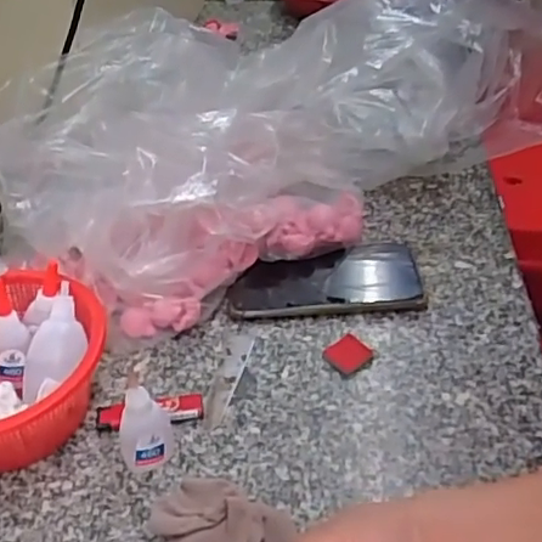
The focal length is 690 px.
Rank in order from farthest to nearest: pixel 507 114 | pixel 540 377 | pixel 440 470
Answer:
pixel 507 114 > pixel 540 377 > pixel 440 470

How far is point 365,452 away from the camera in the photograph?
0.48 m

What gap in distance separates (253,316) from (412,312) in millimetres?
131

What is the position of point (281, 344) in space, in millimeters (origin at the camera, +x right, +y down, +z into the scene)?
(8, 57, 557)

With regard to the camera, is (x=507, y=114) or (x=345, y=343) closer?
(x=345, y=343)

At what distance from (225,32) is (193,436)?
735 mm

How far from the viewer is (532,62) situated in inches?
31.05

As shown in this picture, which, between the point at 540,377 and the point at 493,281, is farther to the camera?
the point at 493,281

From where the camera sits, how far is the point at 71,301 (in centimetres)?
50.3

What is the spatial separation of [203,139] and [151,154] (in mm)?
45

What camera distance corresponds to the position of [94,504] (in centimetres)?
45.6

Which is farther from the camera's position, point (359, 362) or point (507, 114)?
point (507, 114)

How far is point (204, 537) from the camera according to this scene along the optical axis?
41.7cm

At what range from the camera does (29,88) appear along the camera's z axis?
1.747 feet

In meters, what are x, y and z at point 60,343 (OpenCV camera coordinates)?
(-0.150, 0.051, 0.491)

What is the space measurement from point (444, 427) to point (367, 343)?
0.09 m

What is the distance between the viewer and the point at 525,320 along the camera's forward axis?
567 mm

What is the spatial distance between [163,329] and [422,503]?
29.4 centimetres

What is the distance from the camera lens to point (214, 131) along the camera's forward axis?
59.1 centimetres

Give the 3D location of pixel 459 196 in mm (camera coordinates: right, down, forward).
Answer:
(191, -77, 706)

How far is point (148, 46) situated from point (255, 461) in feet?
1.11

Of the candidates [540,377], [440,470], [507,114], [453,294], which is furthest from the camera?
[507,114]

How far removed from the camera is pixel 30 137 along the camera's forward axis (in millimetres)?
534
